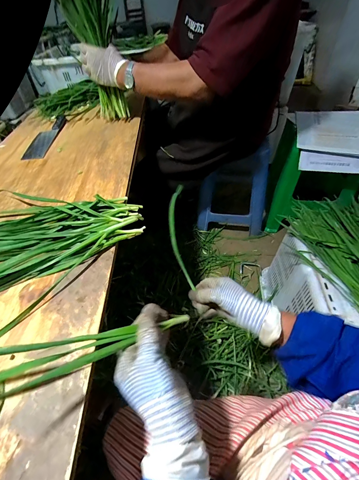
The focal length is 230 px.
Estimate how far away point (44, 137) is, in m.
0.755
